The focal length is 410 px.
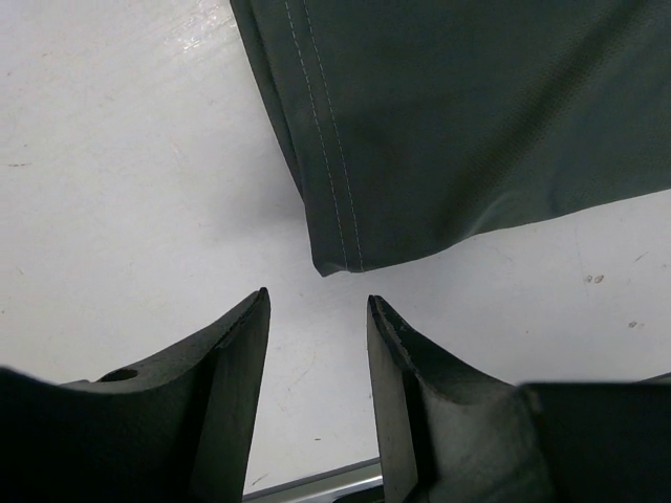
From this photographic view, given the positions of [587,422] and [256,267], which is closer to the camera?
[587,422]

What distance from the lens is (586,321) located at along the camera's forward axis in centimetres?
21.3

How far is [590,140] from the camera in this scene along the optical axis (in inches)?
6.48

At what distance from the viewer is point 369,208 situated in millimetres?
180

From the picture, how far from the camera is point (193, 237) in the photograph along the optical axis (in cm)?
19.0

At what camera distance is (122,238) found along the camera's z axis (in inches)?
7.47

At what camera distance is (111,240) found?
19.0 cm

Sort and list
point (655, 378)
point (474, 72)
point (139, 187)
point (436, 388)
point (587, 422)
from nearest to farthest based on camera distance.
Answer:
point (587, 422) → point (436, 388) → point (474, 72) → point (139, 187) → point (655, 378)

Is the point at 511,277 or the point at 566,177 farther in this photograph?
the point at 511,277

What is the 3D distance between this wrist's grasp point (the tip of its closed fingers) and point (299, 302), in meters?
0.059

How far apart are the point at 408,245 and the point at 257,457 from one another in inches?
7.02

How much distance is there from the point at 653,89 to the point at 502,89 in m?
0.058

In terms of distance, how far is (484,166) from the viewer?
0.170 m

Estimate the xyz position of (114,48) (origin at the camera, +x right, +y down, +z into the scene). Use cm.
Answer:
(-8.2, -7.7, 15.2)

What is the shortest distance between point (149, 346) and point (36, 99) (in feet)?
0.420

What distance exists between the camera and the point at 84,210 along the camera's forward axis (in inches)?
7.21

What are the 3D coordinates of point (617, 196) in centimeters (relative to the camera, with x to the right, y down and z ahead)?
(12.4, -2.5, 17.8)

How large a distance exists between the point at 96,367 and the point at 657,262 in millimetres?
297

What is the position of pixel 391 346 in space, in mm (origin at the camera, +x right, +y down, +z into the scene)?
(13, 21, 95)

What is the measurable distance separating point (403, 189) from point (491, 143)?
0.040 meters

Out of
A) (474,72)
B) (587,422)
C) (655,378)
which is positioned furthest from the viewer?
(655,378)

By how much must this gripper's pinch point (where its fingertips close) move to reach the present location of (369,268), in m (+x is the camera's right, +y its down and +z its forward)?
(0.023, -0.011, 0.043)

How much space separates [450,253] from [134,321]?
0.164 meters

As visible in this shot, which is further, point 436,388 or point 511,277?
point 511,277

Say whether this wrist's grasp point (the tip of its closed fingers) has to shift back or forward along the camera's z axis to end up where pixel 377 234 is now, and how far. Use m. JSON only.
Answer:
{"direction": "forward", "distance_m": 0.036}

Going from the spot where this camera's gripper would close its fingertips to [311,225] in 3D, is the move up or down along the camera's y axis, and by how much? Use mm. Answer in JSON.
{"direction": "up", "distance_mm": 30}

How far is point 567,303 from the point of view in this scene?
0.680 feet
